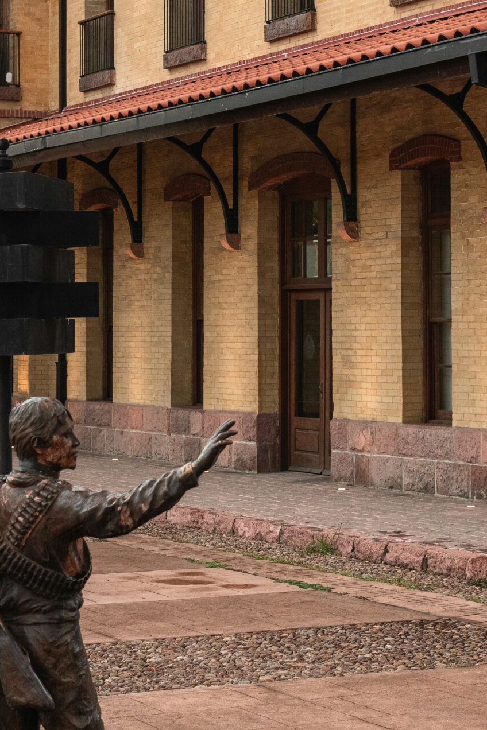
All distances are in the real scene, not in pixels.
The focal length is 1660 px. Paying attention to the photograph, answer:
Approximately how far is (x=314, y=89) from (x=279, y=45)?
4456 millimetres

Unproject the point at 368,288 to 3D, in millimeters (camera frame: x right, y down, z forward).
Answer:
(1300, -797, 17285)

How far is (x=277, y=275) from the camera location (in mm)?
19444

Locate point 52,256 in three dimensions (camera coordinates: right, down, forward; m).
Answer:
(-0.85, -0.49, 7.46)

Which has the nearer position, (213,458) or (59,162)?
(213,458)

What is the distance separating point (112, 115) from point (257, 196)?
198 cm

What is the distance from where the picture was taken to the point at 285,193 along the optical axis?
63.4 feet

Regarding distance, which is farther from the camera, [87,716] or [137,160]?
[137,160]

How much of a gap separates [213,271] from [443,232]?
436 centimetres

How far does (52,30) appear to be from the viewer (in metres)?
25.0

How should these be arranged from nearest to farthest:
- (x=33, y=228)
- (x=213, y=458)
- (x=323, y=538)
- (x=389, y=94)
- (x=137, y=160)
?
(x=213, y=458), (x=33, y=228), (x=323, y=538), (x=389, y=94), (x=137, y=160)

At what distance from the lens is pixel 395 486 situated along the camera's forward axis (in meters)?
16.8

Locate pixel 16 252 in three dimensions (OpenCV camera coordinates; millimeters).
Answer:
(-950, -475, 7022)

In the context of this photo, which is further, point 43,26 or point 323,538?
point 43,26

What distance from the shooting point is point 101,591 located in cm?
1152

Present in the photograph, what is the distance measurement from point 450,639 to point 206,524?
5.86 metres

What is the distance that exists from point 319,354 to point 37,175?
40.2 ft

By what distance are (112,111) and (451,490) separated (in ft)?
20.0

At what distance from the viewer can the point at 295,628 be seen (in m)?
9.86

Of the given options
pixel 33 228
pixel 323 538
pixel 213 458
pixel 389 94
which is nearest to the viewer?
pixel 213 458

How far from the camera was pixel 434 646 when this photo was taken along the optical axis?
927cm

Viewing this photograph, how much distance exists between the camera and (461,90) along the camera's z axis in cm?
1525

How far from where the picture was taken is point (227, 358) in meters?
20.0
